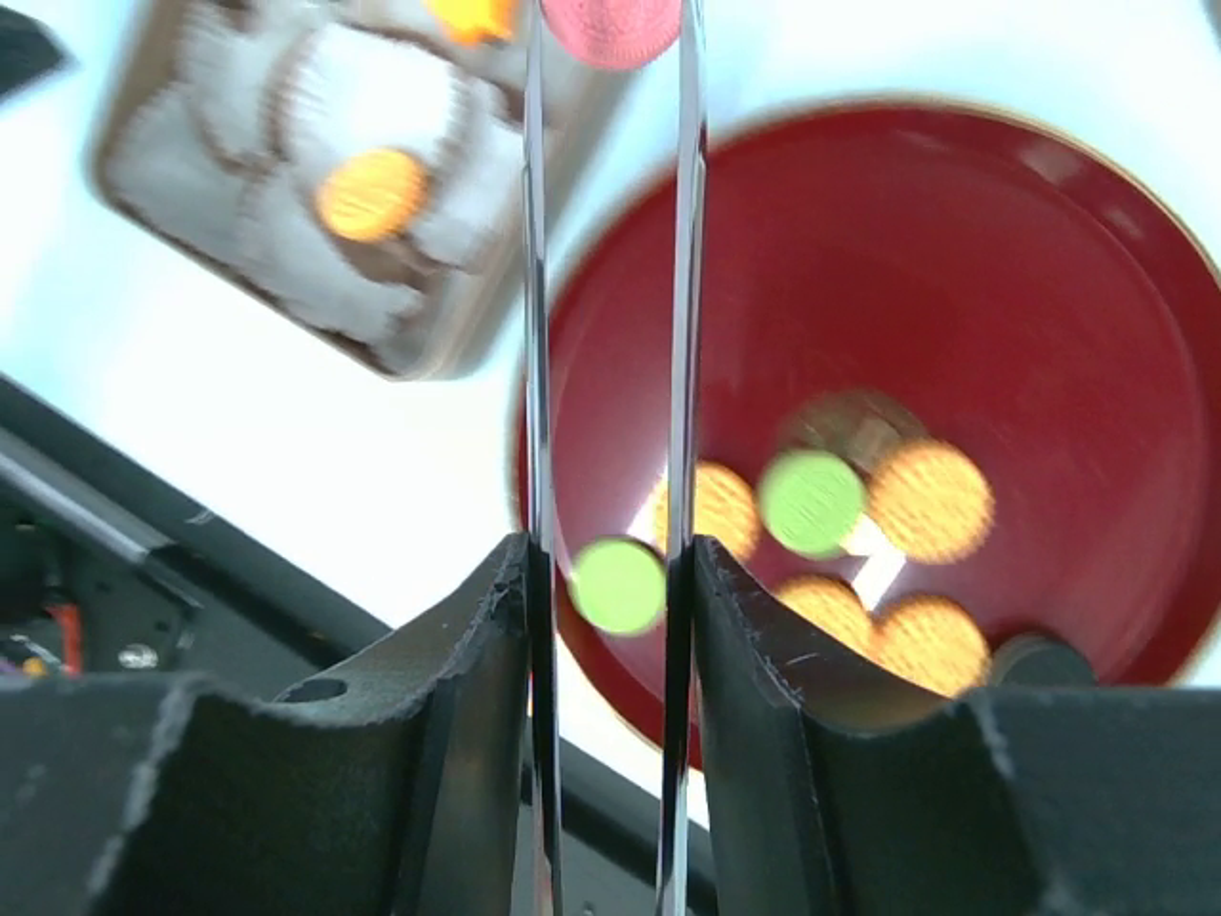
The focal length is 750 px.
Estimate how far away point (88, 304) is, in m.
0.390
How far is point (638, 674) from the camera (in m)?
0.355
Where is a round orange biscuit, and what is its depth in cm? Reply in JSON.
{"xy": [930, 497], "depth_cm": 31.2}
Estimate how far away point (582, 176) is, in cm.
33.5
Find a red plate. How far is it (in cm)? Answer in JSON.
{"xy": [939, 256], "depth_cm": 31.0}
